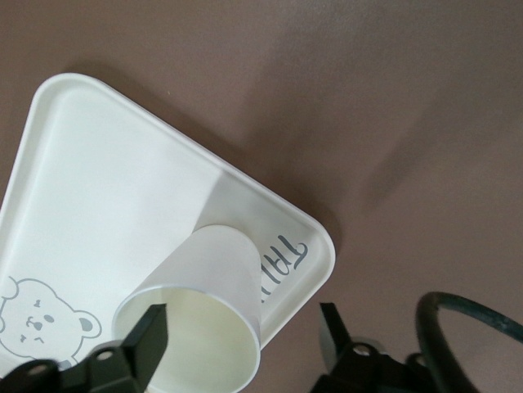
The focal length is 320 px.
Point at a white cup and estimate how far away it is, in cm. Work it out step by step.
Position in the image: (207, 282)
Edges: (118, 309), (260, 309)
Size in pixels = 260 - 118 = 142 px
Actual size ≈ 6.9 cm
Distance from the camera = focal length * actual size / size in pixels = 320 * 6.9 / 142 = 15.5 cm
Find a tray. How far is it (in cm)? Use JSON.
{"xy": [111, 187], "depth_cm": 22.3}
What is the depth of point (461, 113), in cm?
18.1
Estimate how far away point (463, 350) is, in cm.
24.5
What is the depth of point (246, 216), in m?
0.22
